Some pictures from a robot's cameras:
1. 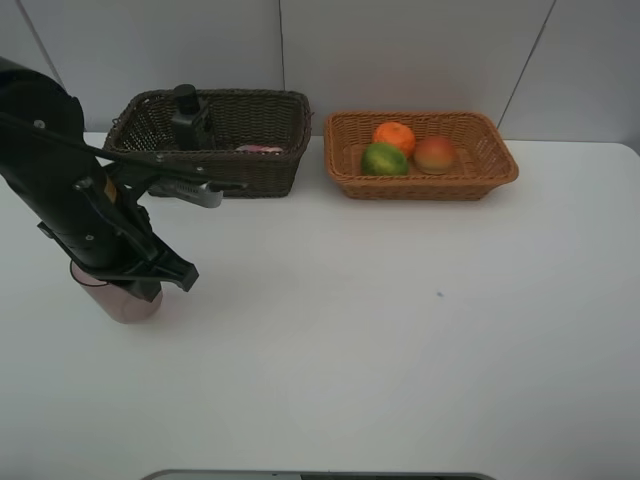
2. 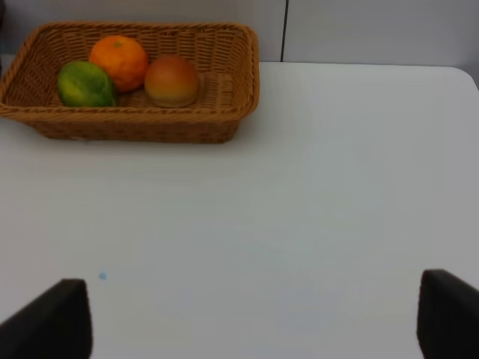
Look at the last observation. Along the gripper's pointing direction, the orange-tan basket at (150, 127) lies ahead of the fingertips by sixteen inches.
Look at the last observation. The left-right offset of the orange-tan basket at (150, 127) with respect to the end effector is four inches to the left.
